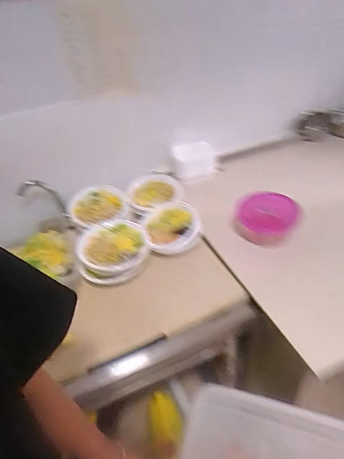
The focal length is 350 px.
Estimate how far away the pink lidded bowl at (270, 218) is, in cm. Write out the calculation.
Edges: (233, 218), (299, 218)
True size ≈ 17.4 cm
Size in pixels = 299 - 233 = 66 px
Distance = focal length × true size / size in pixels = 350 × 17.4 / 66 = 92.3 cm
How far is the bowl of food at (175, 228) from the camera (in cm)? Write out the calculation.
Edges: (149, 239), (200, 219)
True size ≈ 14.6 cm
Size in pixels = √((200 - 149)² + (239 - 219)²) = 55 px
Distance = focal length × true size / size in pixels = 350 × 14.6 / 55 = 92.9 cm
